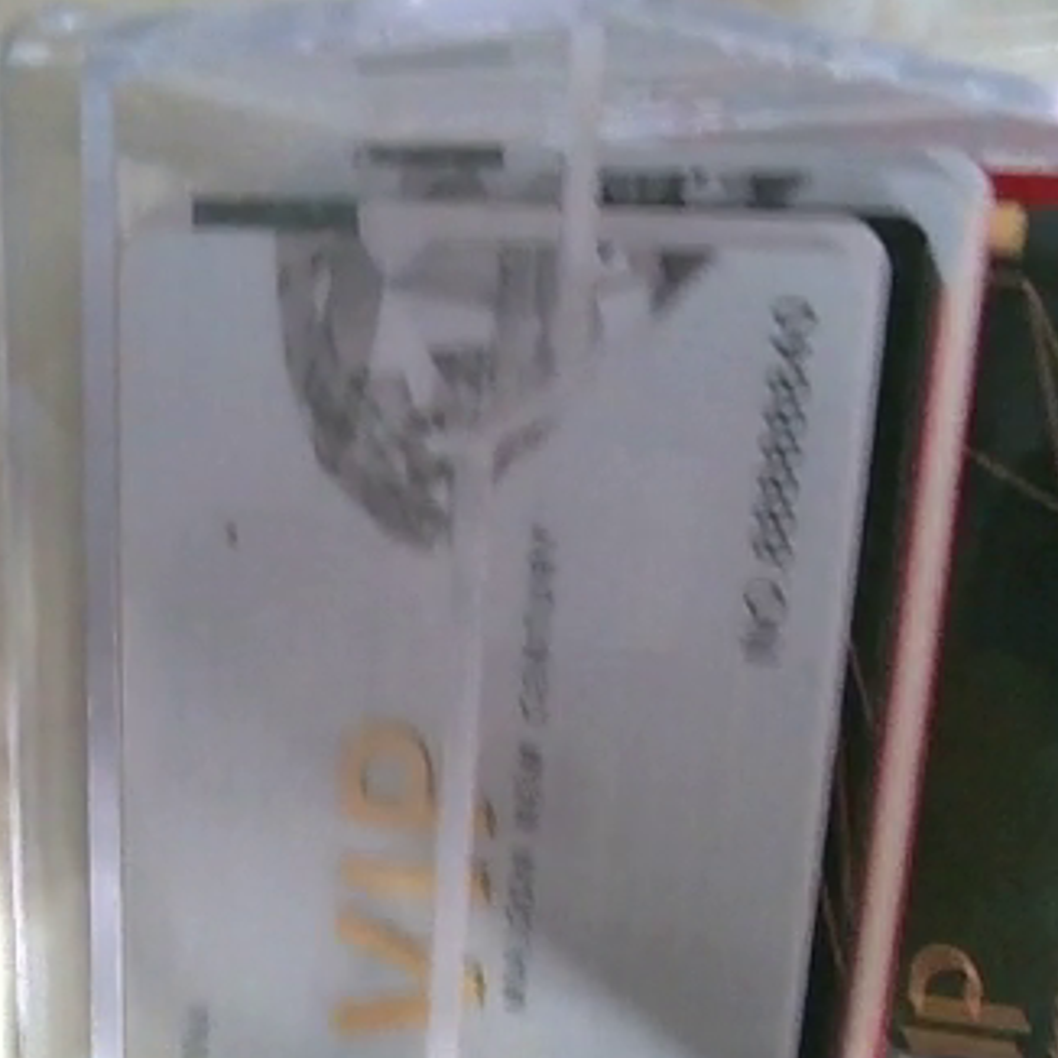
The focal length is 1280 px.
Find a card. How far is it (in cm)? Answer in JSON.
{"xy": [309, 348], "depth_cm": 9.4}
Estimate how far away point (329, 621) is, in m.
0.098
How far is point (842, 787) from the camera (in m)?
0.093
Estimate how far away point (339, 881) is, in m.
0.103
